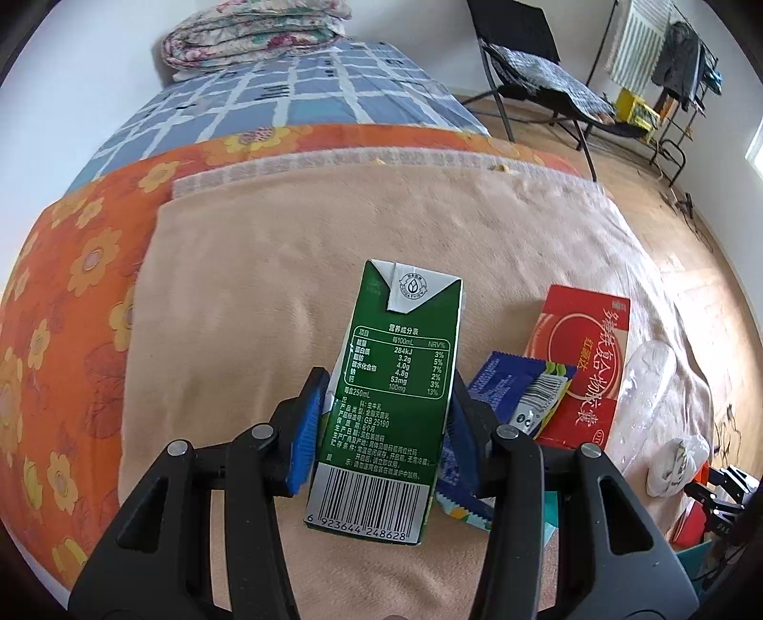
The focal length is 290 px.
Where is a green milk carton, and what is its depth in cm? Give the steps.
Location: (391, 377)
Endpoints: (326, 391), (448, 414)
Apparent size = √((448 - 326)² + (414 - 391)²) = 124 px
Physical size ≈ 4.3 cm
Distance from the camera = focal length × physical size / apparent size = 290 × 4.3 / 124 = 10.1 cm
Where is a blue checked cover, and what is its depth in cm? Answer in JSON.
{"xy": [285, 94], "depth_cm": 52.4}
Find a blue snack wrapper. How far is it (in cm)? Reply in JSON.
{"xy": [515, 386], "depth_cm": 15.6}
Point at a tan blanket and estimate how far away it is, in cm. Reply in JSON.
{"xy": [285, 266], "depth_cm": 22.1}
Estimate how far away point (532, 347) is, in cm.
18.6
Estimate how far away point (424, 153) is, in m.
0.323
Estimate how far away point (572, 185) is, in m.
0.351
